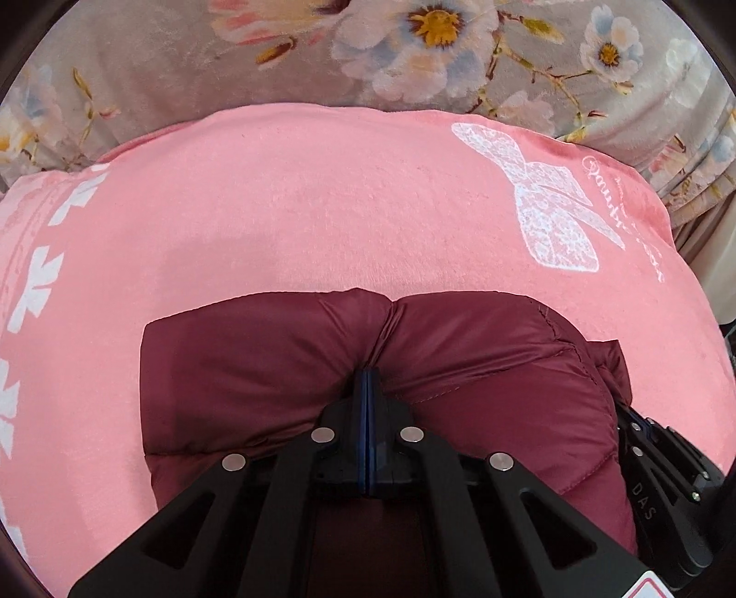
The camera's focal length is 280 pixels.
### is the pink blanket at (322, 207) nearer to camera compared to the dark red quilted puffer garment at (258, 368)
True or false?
False

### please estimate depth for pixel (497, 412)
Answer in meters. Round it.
0.09 m

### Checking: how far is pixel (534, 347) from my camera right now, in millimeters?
109 mm

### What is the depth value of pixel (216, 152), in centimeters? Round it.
23 cm

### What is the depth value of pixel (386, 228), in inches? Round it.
8 in

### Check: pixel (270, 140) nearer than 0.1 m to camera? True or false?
False

